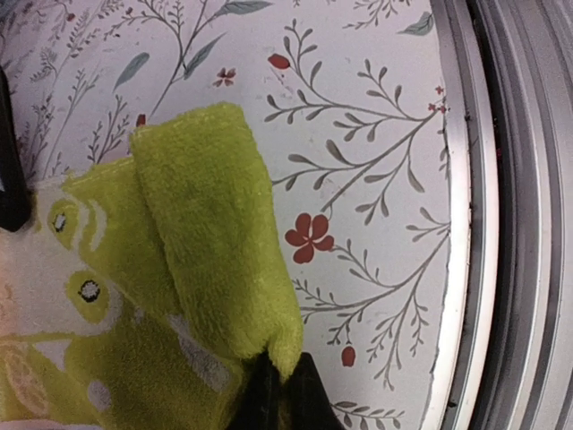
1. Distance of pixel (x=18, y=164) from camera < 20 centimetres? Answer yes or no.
Yes.
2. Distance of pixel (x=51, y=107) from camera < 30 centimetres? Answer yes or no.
Yes.
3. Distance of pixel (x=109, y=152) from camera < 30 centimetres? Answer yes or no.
Yes.
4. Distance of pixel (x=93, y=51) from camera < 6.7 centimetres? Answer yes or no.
No.
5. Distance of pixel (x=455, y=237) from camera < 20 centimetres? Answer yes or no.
Yes.
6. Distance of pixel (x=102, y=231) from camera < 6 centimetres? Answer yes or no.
No.
